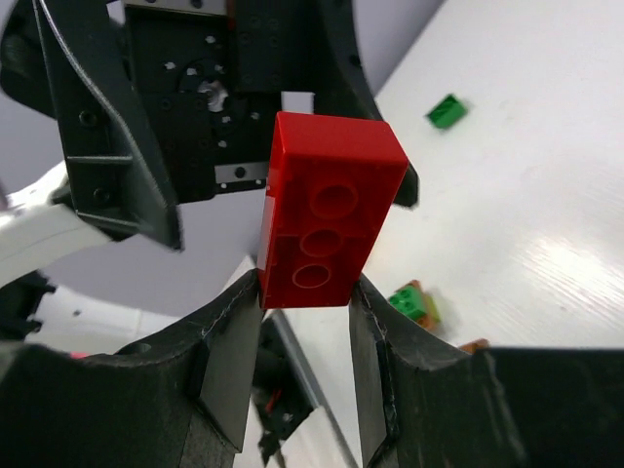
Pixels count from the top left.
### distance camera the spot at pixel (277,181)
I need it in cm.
9.7 cm.

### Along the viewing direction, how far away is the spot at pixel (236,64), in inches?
7.1 in.

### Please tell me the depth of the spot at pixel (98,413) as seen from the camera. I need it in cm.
4.5 cm.

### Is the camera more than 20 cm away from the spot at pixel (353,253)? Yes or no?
No.

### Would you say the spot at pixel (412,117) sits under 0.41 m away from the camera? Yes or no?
No.

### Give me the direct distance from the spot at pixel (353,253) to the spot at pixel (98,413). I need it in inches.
3.3 in.

